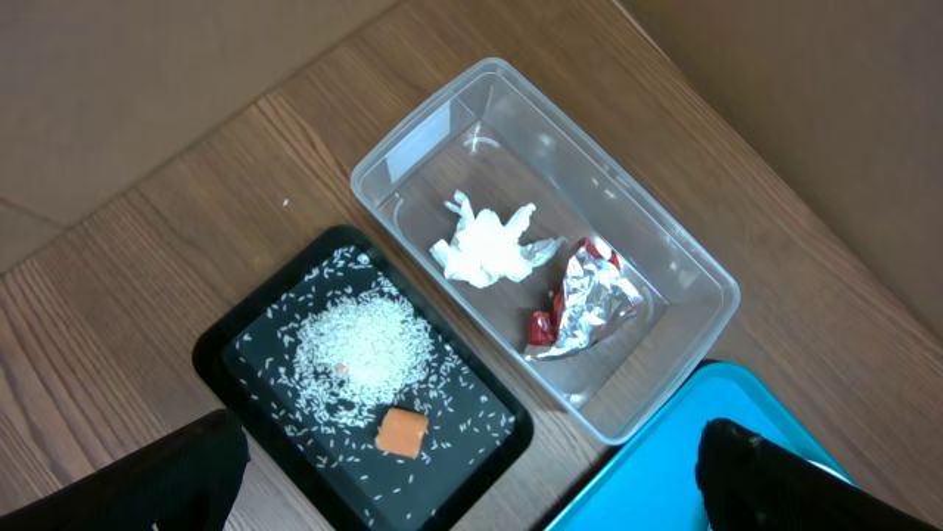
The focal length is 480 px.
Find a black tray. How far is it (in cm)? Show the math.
Location: (430, 487)
Opposite edges: (283, 470), (444, 322)
Apparent size = √((444 - 283)² + (470 - 322)²) = 219 px
Real size ≈ 19.8 cm
Depth = focal length × real size / apparent size = 480 × 19.8 / 219 = 43.4 cm
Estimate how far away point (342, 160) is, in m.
0.50
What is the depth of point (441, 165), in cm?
51.2
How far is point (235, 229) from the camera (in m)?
0.47
